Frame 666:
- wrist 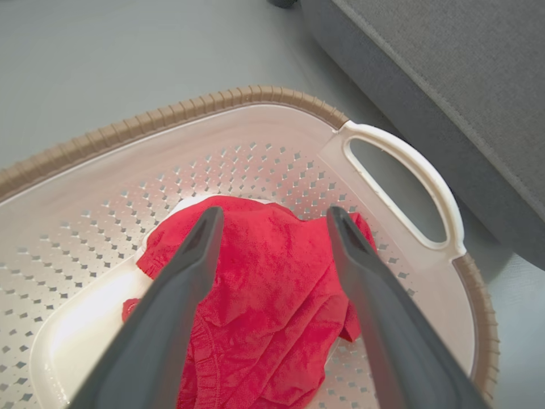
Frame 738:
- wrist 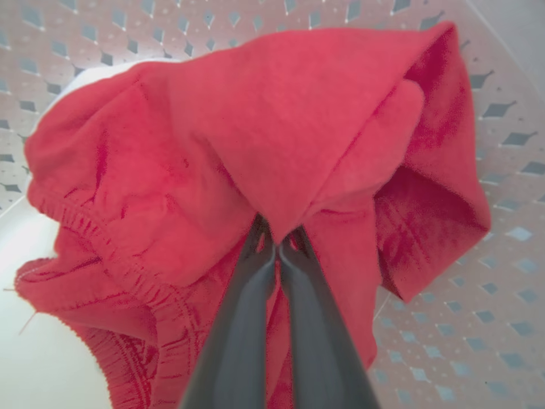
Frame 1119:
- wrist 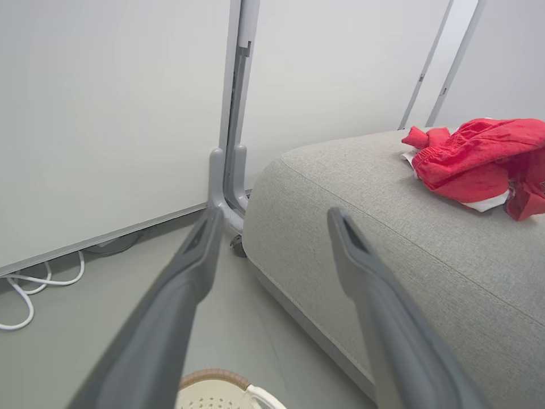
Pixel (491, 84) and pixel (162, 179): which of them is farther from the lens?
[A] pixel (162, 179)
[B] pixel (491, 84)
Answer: B
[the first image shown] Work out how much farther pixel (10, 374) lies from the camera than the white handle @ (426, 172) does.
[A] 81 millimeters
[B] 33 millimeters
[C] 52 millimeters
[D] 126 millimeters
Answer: B
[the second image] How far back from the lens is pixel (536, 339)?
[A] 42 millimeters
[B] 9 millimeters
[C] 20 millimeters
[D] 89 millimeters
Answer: D
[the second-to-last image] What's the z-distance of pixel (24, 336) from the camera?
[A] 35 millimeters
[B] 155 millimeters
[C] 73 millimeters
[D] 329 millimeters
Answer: B
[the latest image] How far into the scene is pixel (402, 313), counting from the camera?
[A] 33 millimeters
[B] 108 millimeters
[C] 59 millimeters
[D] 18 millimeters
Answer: C
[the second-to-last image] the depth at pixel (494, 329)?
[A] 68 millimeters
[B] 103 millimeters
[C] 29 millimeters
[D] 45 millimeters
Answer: B
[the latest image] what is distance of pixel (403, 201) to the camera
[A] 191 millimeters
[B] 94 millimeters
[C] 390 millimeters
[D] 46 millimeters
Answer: C
